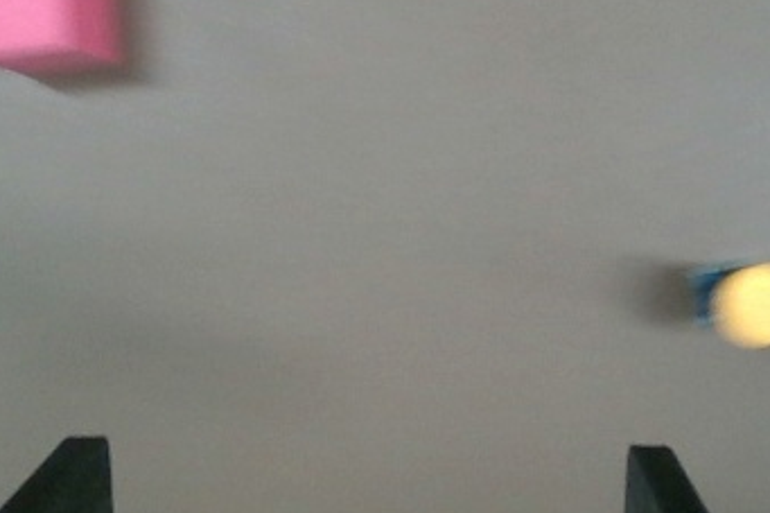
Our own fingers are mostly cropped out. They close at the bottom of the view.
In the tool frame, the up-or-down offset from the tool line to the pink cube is 4.7 inches up.
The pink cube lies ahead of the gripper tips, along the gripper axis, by 12.4 inches.
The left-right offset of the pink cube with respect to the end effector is 7.9 inches to the left.
